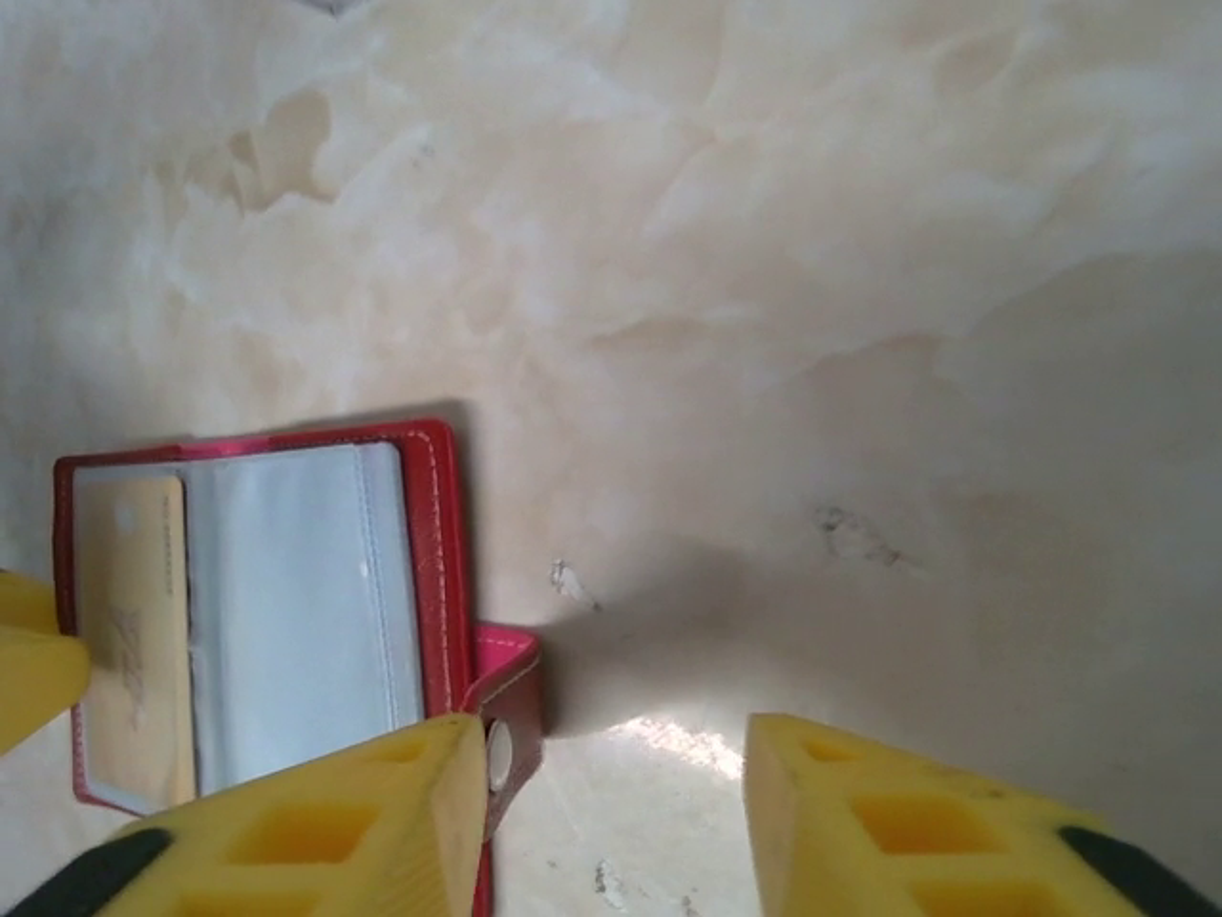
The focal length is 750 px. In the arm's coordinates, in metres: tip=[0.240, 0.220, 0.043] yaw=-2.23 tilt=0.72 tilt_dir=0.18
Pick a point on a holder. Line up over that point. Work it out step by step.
Holder: at (436, 554)
Going straight down, the gripper lands at: (729, 684)
Error right in the image: about -0.059 m
Error up in the image: about 0.019 m
Image right, in the arm's axes = (cos(yaw), sin(yaw)) = (cos(-2.23), sin(-2.23)) = (-0.612, -0.790)
Image up, in the arm's axes = (-sin(yaw), cos(yaw)) = (0.790, -0.612)
Move = error right * image right + error up * image up = -0.059 * (-0.612, -0.790) + 0.019 * (0.790, -0.612) = (0.051, 0.035) m
Target = tip + move = (0.240, 0.220) + (0.051, 0.035) = (0.291, 0.255) m
Distance to move = sqrt(0.051^2 + 0.035^2) = 0.062 m
Lined up before moving (within 0.02 m)? 0.062 >= 0.02, so no
